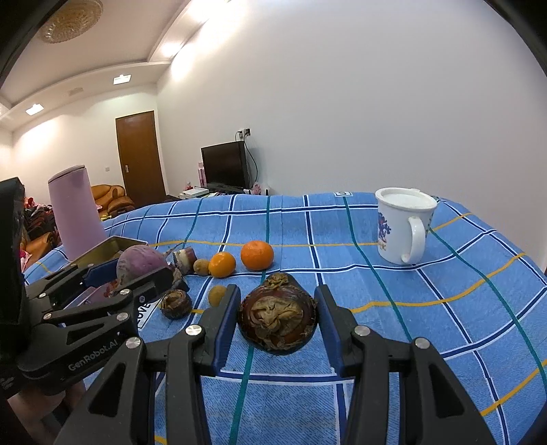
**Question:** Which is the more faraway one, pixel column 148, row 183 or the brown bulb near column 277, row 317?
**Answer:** Pixel column 148, row 183 is farther.

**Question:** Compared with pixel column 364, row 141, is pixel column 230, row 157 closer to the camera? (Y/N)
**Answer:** N

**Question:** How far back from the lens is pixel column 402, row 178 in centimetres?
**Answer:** I'd say 100.7 cm.

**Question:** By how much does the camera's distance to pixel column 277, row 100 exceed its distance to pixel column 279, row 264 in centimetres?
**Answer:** Pixel column 277, row 100 is 109.8 cm farther back.

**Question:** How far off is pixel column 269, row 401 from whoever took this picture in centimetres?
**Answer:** That's 12.5 cm.

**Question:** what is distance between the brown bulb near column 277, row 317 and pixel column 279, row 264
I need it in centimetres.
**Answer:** The distance is about 21.0 cm.

